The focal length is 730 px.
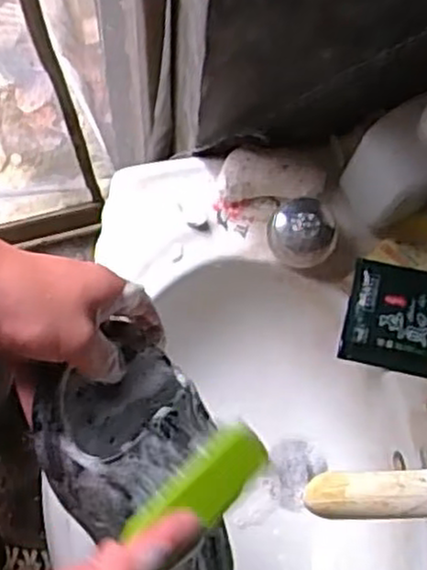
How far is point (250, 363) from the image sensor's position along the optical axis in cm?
72.6

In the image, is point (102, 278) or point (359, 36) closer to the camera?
point (102, 278)

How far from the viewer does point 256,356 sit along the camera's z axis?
2.374ft

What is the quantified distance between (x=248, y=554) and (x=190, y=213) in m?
0.33

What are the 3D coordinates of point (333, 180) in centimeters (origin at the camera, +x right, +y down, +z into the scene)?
(10.6, -9.3, 66.5)

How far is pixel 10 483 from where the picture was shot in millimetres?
1248

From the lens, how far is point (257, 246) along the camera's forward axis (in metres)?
0.67

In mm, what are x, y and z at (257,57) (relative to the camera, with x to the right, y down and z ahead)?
(31, -166, 539)

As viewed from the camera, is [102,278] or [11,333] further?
[102,278]

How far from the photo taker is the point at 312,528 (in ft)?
2.31

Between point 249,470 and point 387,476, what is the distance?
0.10m

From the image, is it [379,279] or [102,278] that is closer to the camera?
[102,278]

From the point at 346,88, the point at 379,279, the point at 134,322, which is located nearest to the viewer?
the point at 134,322

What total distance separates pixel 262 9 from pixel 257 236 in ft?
0.76

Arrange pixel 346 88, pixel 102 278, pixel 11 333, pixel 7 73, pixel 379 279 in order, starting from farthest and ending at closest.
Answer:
1. pixel 7 73
2. pixel 379 279
3. pixel 346 88
4. pixel 102 278
5. pixel 11 333

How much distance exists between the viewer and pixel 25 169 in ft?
4.66

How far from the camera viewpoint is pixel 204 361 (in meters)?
0.73

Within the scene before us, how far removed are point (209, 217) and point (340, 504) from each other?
33.1cm

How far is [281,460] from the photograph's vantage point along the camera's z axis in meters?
0.73

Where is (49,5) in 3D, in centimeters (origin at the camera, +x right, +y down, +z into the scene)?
(-16.0, -27.2, 69.8)

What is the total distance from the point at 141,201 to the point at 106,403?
23.7 cm

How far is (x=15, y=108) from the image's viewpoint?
1.48 m

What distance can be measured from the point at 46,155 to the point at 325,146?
90.1cm
